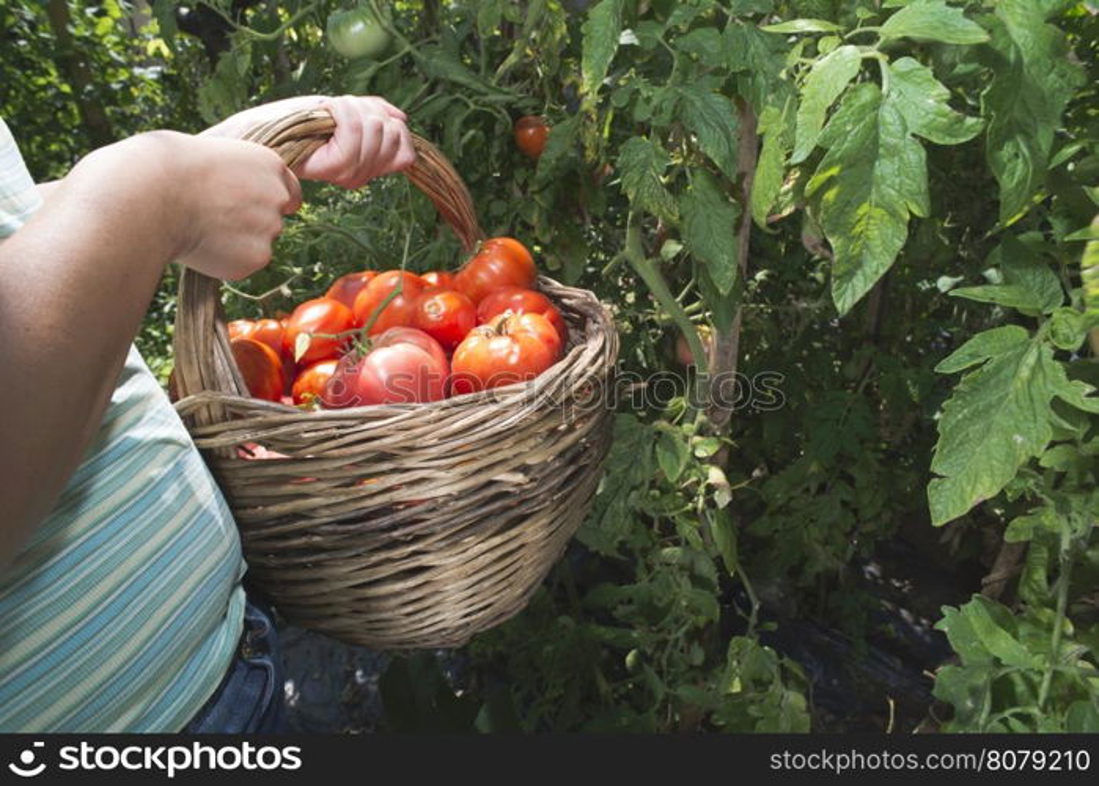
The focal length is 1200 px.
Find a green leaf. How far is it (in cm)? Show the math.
Position in the image: (867, 189)
Edge pixels: (846, 312), (876, 85)
Size in the image = √((876 - 846)² + (312 - 85)²) = 229 px
Real size ≈ 12.7 cm
Distance from the camera = focal length × real size / size in the image = 1200 × 12.7 / 229 = 66.6 cm
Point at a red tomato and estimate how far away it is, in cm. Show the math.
Position in the image: (392, 371)
Edge pixels: (326, 389), (445, 357)
Size in the image = √((445 - 326)² + (389 - 357)²) = 123 px
Real size ≈ 9.2 cm
Distance from the camera = focal length × real size / size in the image = 1200 × 9.2 / 123 = 89.8 cm
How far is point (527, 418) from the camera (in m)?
0.804
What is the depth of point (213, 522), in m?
0.747
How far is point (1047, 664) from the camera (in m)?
0.757
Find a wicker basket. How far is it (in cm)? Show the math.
Position in the image: (401, 466)
Edge pixels: (175, 348), (562, 550)
Size in the image = √((562 - 175)² + (550 - 348)²) = 437 px
Real size ≈ 29.3 cm
Distance from the camera = focal length × real size / size in the image = 1200 × 29.3 / 437 = 80.5 cm
